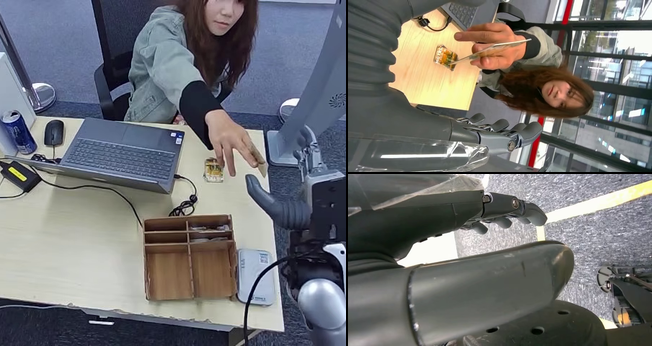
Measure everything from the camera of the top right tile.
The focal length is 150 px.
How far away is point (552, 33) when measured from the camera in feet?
3.807

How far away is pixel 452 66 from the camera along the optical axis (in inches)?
21.37
